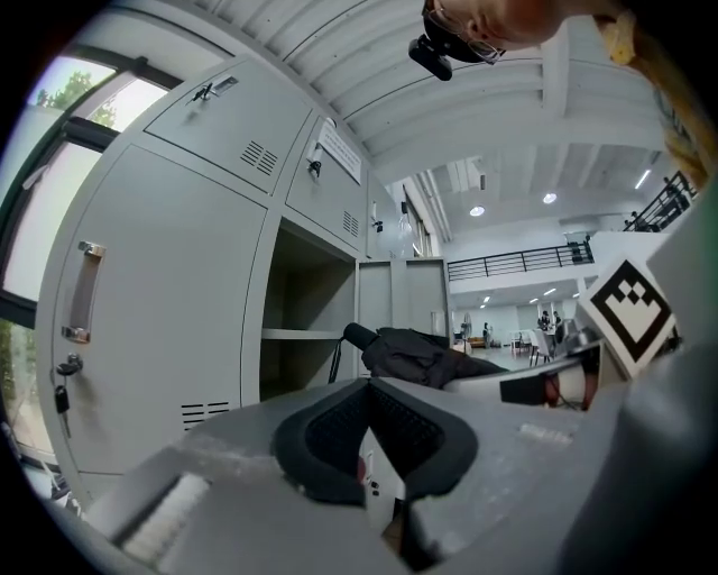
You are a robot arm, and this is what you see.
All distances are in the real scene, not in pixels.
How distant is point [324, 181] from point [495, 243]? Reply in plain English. About 608.0 cm, straight-line.
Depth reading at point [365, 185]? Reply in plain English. Its depth is about 58.8 cm.
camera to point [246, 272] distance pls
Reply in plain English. That's 22.9 cm.
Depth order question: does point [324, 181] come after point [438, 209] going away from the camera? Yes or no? no
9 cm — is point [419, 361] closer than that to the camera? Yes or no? no
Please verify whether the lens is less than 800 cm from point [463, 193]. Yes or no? yes
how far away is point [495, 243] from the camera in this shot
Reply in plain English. Estimated at 448.2 cm.
